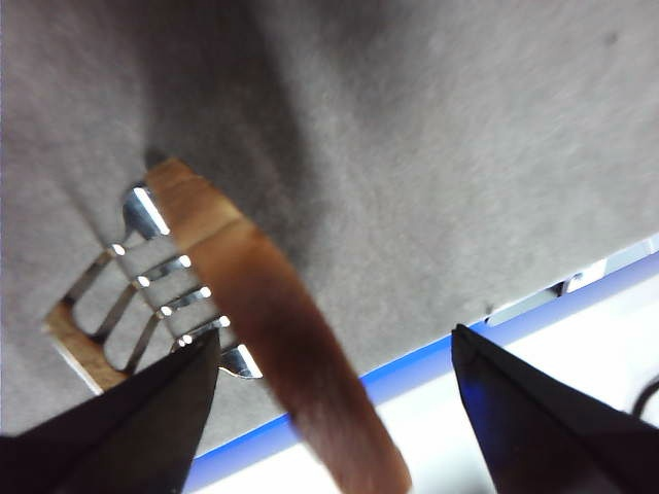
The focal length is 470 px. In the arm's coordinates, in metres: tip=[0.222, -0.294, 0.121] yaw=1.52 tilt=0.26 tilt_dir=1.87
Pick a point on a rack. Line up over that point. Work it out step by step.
Rack: at (124, 310)
Going straight down, the gripper lands at: (337, 342)
Offset right in the picture: about -0.078 m
Offset up in the picture: about -0.026 m, ignoring height (the point only appears above the landing spot because of the viewpoint)
Picture right, in the arm's axes = (cos(yaw), sin(yaw)) = (cos(1.52), sin(1.52)) = (0.051, 0.999)
Picture up, in the arm's axes = (-sin(yaw), cos(yaw)) = (-0.999, 0.051)
Move = offset right * picture right + offset up * picture up = -0.078 * (0.051, 0.999) + (-0.026) * (-0.999, 0.051) = (0.022, -0.079) m
Goal = tip + move = (0.222, -0.294) + (0.022, -0.079) = (0.244, -0.373) m
Length of the move = sqrt(0.022^2 + (-0.079)^2) = 0.082 m
Lined up before the move (within 0.02 m)? 0.082 >= 0.02, so no
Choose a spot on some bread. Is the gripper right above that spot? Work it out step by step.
Bread: at (278, 310)
Going straight down, the gripper lands at: (337, 342)
Offset right in the picture: about -0.019 m
Offset up in the picture: about 0.020 m
Picture right, in the arm's axes = (cos(yaw), sin(yaw)) = (cos(1.52), sin(1.52)) = (0.051, 0.999)
Picture up, in the arm's axes = (-sin(yaw), cos(yaw)) = (-0.999, 0.051)
Move = offset right * picture right + offset up * picture up = -0.019 * (0.051, 0.999) + 0.020 * (-0.999, 0.051) = (-0.021, -0.018) m
Goal = tip + move = (0.222, -0.294) + (-0.021, -0.018) = (0.201, -0.312) m
Length of the move = sqrt((-0.021)^2 + (-0.018)^2) = 0.028 m
Lined up (within 0.02 m)? 0.028 >= 0.02, so no
